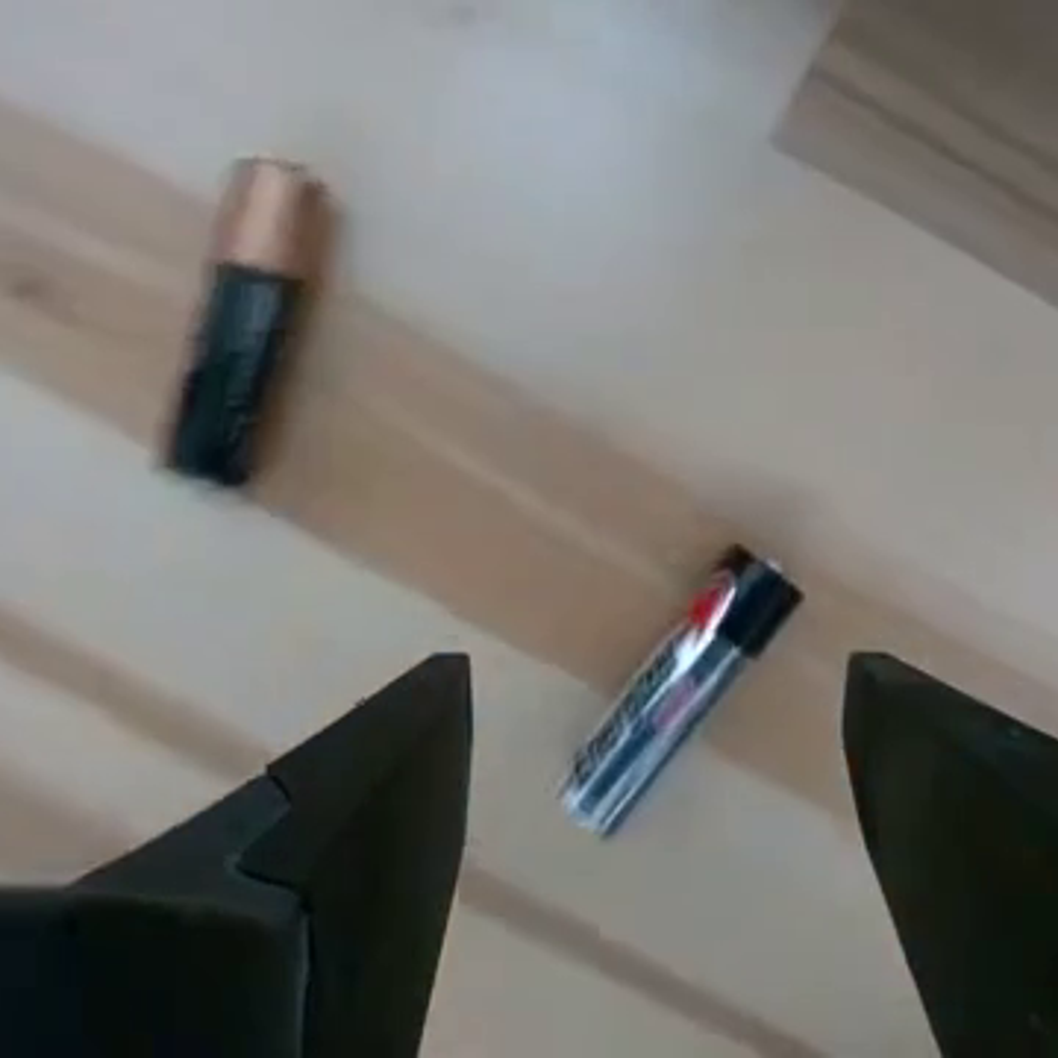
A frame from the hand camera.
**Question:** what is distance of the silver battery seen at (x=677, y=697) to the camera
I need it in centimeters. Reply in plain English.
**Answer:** The silver battery seen at (x=677, y=697) sits 14.2 centimeters from the camera.

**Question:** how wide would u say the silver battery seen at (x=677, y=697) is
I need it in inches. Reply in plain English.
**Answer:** A gripper closing on the silver battery seen at (x=677, y=697) needs an opening of about 0.4 inches.

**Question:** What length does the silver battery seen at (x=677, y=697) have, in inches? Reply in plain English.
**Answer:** The estimate for the length of the silver battery seen at (x=677, y=697) is 2.0 inches.

